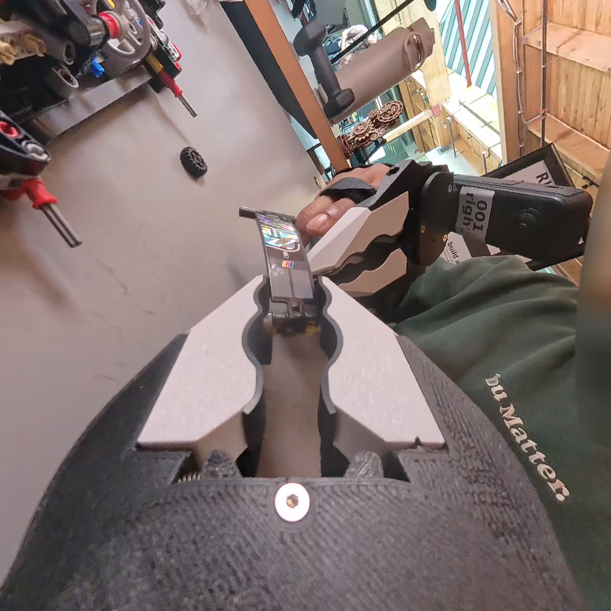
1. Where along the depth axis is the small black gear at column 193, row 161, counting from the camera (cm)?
I'd say 20.2 cm.
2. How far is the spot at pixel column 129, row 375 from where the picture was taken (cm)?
Around 11.6 cm.
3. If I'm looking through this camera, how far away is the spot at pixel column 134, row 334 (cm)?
About 12.5 cm.
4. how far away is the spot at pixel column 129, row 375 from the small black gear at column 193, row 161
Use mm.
Around 157 mm.
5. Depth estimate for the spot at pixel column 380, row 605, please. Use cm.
The depth is 4.0 cm.
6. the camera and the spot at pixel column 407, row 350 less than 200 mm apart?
Yes.
